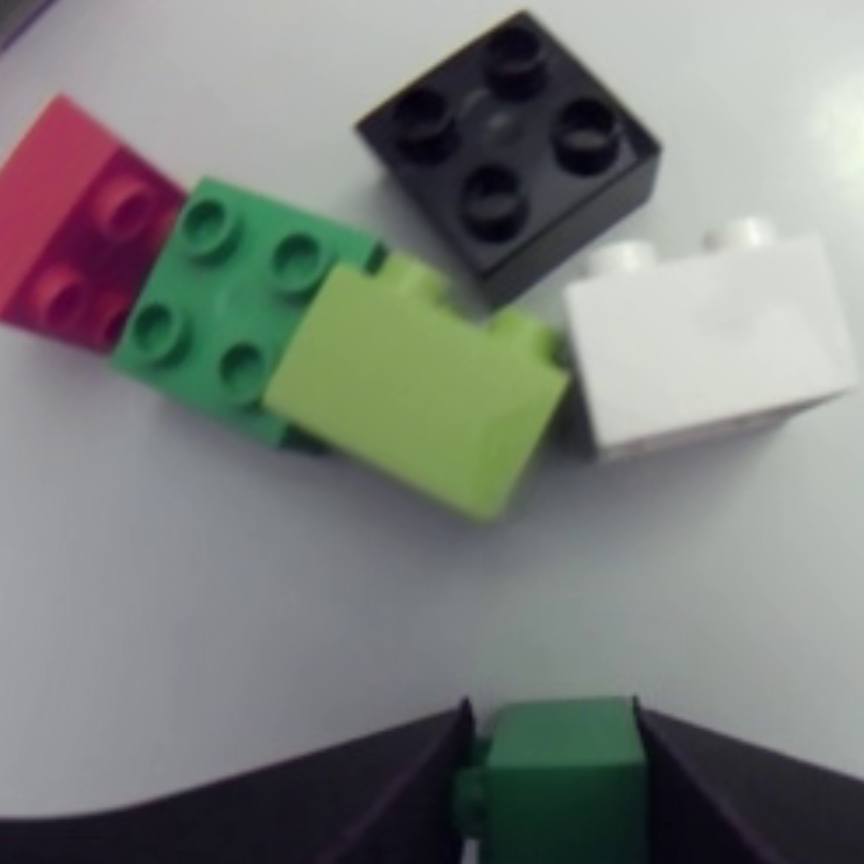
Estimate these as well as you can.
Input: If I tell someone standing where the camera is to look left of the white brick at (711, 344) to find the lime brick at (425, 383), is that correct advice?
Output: yes
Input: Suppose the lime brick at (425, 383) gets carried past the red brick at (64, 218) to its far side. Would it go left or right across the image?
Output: left
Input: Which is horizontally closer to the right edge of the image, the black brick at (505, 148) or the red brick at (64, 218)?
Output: the black brick
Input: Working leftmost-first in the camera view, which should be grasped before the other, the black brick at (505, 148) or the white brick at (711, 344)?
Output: the black brick
